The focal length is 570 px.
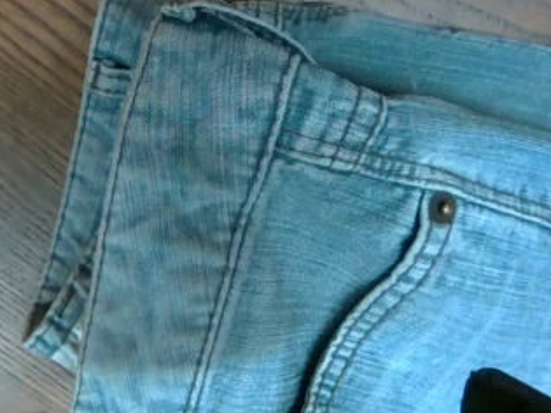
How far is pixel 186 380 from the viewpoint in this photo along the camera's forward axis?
0.222 metres

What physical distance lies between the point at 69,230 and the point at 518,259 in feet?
0.610

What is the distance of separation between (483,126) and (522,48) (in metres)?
0.034

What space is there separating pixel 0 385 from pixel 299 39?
7.81 inches

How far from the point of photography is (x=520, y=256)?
25.0 cm

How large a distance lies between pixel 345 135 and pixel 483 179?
0.197 ft

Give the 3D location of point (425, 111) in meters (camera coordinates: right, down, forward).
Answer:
(0.056, -0.037, 0.226)

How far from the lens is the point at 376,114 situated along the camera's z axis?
21.8cm

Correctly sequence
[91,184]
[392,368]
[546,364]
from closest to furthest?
[91,184]
[392,368]
[546,364]

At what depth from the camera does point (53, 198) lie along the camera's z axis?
22.4cm

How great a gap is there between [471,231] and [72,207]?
16.1 centimetres

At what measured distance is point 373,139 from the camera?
0.720 ft

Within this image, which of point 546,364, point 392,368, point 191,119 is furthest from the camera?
point 546,364

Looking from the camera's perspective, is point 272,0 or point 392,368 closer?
point 272,0

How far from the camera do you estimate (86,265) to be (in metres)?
0.230

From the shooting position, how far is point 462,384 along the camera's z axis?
0.859ft

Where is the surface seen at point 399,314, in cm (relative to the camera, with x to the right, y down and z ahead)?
(4.9, 4.4, 24.3)

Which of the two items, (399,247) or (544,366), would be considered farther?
(544,366)

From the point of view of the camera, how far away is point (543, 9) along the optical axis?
0.231 m

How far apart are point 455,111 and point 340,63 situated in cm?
4.9

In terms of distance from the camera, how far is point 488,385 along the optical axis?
95mm

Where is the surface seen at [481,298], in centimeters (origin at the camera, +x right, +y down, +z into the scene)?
(8.4, 3.8, 25.1)

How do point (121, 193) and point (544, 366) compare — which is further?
point (544, 366)
